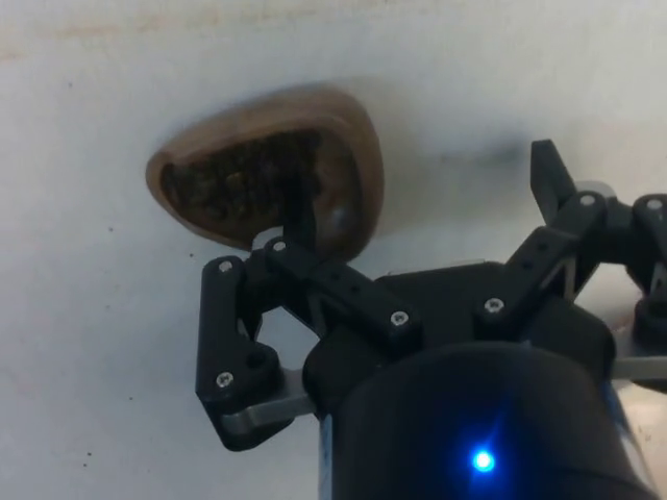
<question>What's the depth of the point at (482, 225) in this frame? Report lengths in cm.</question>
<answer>It's about 28.0 centimetres away.</answer>
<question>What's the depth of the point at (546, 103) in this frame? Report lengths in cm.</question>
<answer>It's about 24.1 centimetres away.</answer>
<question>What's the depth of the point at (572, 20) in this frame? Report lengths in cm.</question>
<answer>It's about 22.1 centimetres away.</answer>
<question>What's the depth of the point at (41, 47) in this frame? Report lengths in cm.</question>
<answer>It's about 24.1 centimetres away.</answer>
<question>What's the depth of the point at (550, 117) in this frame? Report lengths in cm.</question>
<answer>It's about 24.5 centimetres away.</answer>
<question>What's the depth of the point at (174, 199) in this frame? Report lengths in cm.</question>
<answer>It's about 26.4 centimetres away.</answer>
